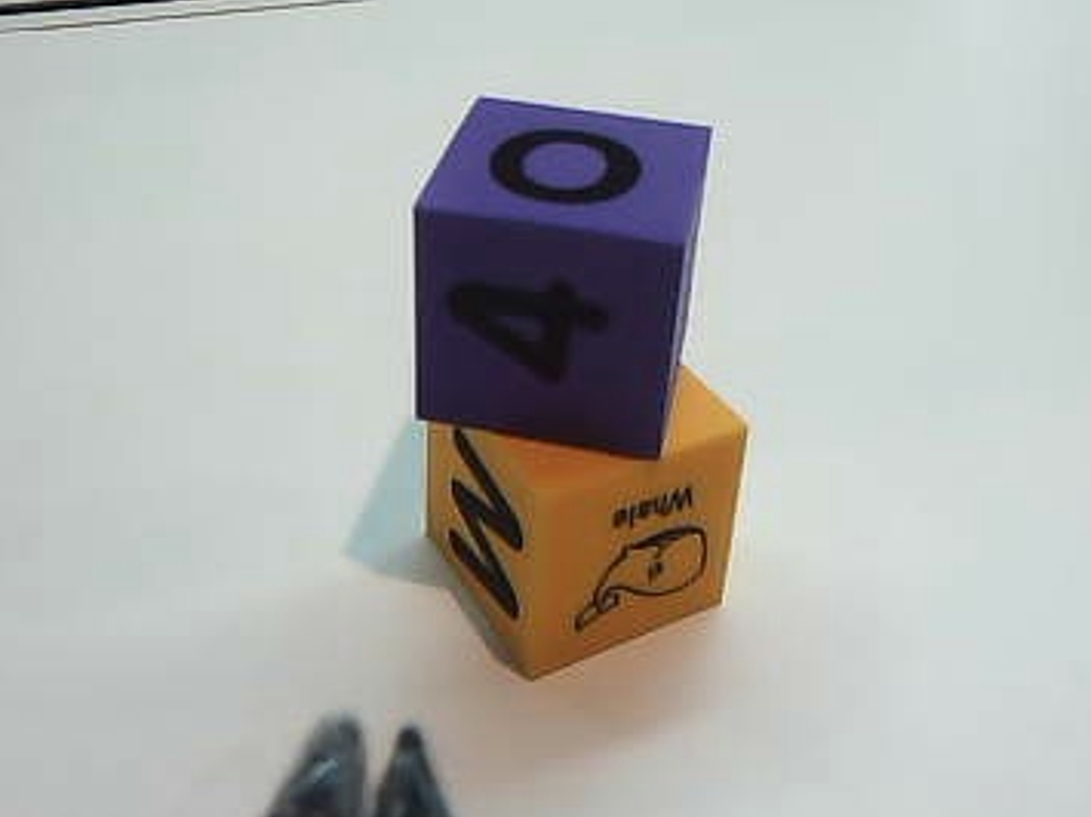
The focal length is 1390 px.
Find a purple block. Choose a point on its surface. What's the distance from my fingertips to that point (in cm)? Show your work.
Where the fingertips would meet: at (375, 780), depth ≈ 9.5 cm
Purple block: at (557, 216), depth ≈ 25.8 cm
Forward = object depth - fingertip depth = 25.8 - 9.5 = 16.3 cm
Right of the fingertips ≈ 1.8 cm
Down from the fingertips ≈ -3.9 cm
Distance = sqrt(forward^2 + right^2 + down^2) = sqrt(16.3^2 + 1.8^2 + (-3.9)^2) = 16.9 cm
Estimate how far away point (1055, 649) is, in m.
0.31
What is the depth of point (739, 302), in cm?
42.1
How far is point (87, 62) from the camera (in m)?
0.55
